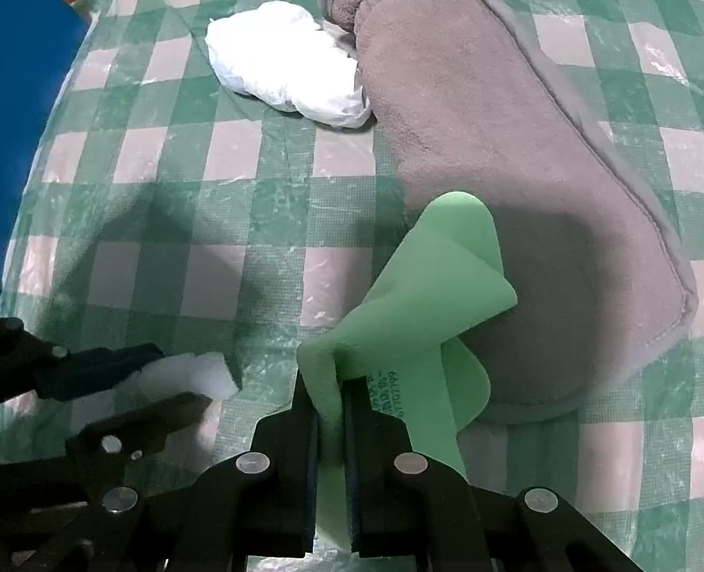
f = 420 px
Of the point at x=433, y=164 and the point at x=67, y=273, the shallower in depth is the point at x=433, y=164.
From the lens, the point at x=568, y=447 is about 13.7 cm away.
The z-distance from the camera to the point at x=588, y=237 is 13.7 cm.
